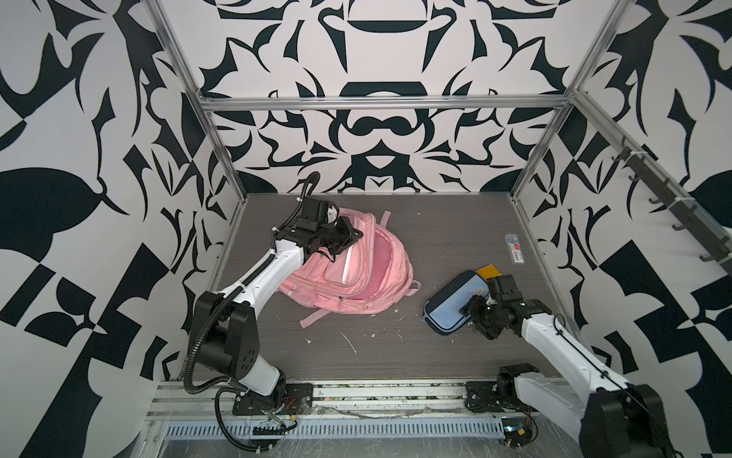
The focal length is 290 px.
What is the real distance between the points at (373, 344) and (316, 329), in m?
0.18
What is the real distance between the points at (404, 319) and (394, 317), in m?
0.03
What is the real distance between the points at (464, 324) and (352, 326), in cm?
34.0
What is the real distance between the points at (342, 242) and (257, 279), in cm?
29.5
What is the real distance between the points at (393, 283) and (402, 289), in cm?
3.6
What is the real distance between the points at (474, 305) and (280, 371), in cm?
51.9
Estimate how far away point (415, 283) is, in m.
0.97
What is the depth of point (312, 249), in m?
0.63
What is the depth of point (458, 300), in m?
0.91
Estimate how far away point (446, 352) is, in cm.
83.9
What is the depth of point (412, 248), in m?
1.04
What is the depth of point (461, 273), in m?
0.95
